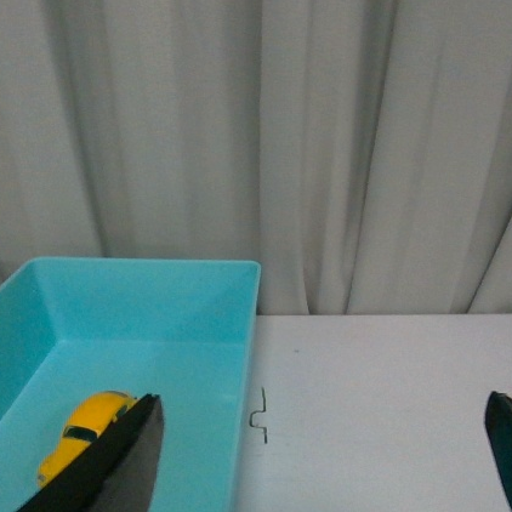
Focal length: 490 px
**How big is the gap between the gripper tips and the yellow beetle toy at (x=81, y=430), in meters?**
0.328

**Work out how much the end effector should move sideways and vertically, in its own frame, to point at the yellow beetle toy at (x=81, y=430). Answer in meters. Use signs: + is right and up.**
[-0.158, -0.210]

